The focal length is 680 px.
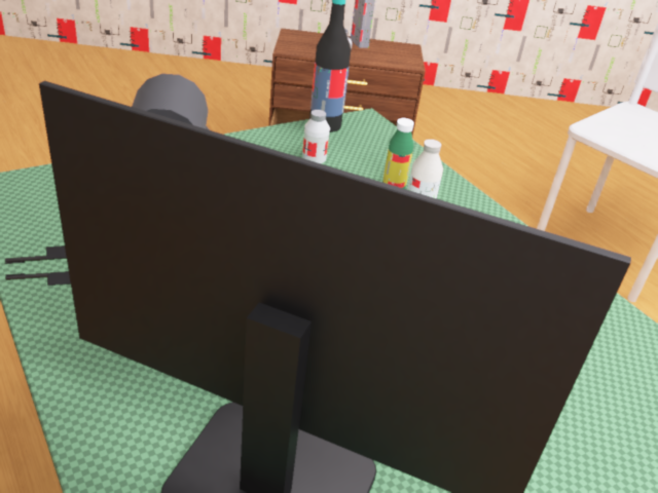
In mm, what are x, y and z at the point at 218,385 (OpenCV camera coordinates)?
(-121, 153, 745)

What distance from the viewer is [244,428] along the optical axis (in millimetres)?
722

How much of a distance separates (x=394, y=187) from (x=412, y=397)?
0.716 feet

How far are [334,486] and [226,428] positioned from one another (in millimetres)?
155

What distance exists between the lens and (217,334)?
2.295 feet

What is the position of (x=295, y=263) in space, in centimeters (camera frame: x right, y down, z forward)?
(-3.0, 1.5, 60.6)

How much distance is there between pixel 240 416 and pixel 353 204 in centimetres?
43.3

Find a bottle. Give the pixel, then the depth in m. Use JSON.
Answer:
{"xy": [399, 155], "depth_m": 1.319}

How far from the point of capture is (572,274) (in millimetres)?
503

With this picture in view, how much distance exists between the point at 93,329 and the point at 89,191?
0.195 metres

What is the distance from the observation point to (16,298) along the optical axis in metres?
1.019

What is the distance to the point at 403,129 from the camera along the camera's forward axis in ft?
4.254

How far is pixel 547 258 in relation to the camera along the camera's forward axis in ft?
1.655

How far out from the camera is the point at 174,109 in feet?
2.453

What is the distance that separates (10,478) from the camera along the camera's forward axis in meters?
1.505

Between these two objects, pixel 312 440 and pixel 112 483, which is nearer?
pixel 112 483

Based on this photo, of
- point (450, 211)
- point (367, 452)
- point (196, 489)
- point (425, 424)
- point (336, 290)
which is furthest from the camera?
point (196, 489)
